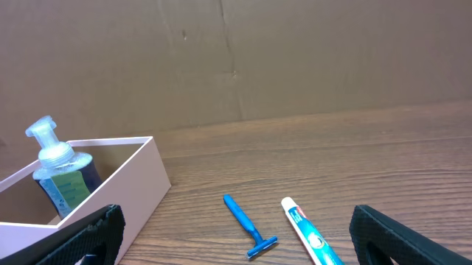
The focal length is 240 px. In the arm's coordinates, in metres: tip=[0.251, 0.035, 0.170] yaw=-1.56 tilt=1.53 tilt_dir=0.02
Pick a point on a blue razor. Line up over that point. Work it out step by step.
Blue razor: at (262, 244)
Spot straight below the gripper: below the image
Error right in the image ≈ 0.004 m
Error up in the image ≈ 0.124 m
Image right, in the arm's axes = (cos(yaw), sin(yaw)) = (cos(-1.56), sin(-1.56)) = (0.011, -1.000)
Image up, in the arm's axes = (-sin(yaw), cos(yaw)) = (1.000, 0.011)
Move = error right * image right + error up * image up = 0.004 * (0.011, -1.000) + 0.124 * (1.000, 0.011) = (0.124, -0.003) m
Goal = tip + move = (0.251, 0.035) + (0.124, -0.003) = (0.375, 0.032) m
Distance to move = sqrt(0.124^2 + (-0.003)^2) = 0.124 m
Already lined up (within 0.02 m)? 0.124 >= 0.02, so no
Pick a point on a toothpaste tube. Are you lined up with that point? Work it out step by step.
Toothpaste tube: at (315, 243)
Spot straight below the gripper: below the image
Error right in the image ≈ 0.062 m
Error up in the image ≈ 0.110 m
Image right, in the arm's axes = (cos(yaw), sin(yaw)) = (cos(-1.56), sin(-1.56)) = (0.011, -1.000)
Image up, in the arm's axes = (-sin(yaw), cos(yaw)) = (1.000, 0.011)
Move = error right * image right + error up * image up = 0.062 * (0.011, -1.000) + 0.110 * (1.000, 0.011) = (0.111, -0.061) m
Goal = tip + move = (0.251, 0.035) + (0.111, -0.061) = (0.362, -0.026) m
Distance to move = sqrt(0.111^2 + (-0.061)^2) = 0.127 m
Lined up (within 0.02 m)? 0.127 >= 0.02, so no
